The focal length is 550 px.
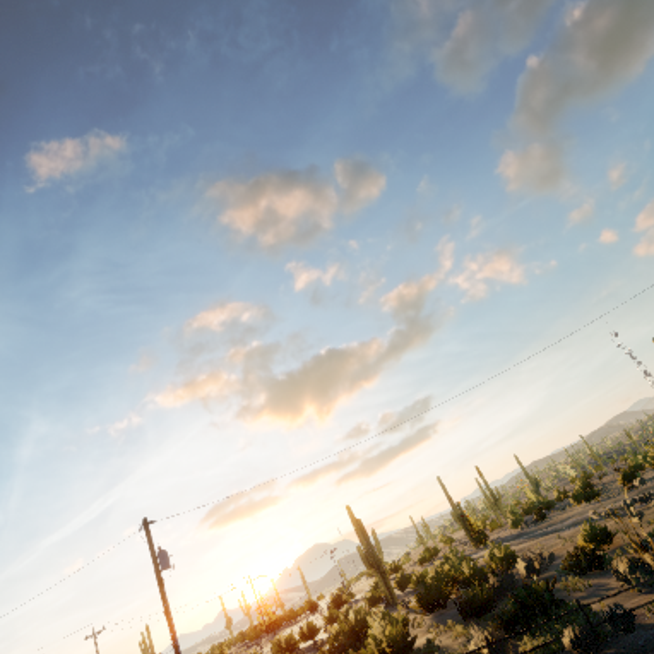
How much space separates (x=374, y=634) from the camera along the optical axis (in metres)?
23.4

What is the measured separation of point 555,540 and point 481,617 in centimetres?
2183

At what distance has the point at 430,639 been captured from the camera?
2631 cm

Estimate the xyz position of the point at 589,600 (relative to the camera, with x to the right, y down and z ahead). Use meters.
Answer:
(8.78, 9.20, 22.16)

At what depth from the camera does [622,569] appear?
2205 cm

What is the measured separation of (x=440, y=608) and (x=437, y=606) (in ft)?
9.00

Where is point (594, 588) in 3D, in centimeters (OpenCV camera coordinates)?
(960, 942, 2372)

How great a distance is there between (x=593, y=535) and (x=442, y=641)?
9.91 metres

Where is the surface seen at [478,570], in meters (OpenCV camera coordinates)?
(7.90, 13.19, 34.39)

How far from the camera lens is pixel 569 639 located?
53.9ft

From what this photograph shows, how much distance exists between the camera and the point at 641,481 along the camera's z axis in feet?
190

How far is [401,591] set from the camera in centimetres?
5812

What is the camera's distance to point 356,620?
120 ft

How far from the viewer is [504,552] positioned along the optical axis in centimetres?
3902

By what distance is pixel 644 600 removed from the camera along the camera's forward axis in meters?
19.0
